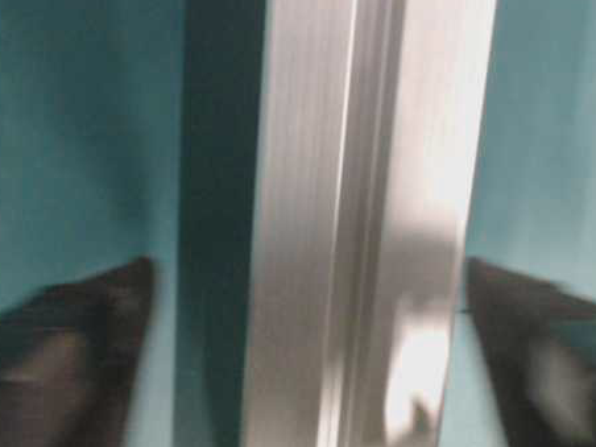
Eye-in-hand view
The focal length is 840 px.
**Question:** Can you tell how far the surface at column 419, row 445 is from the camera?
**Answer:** 11.5 centimetres

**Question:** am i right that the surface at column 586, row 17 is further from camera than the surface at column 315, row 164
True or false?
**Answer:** true

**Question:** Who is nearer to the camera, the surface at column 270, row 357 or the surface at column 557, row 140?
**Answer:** the surface at column 270, row 357

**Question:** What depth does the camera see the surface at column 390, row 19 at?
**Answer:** 10.2 centimetres

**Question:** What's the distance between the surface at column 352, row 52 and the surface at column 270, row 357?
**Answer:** 4.1 centimetres

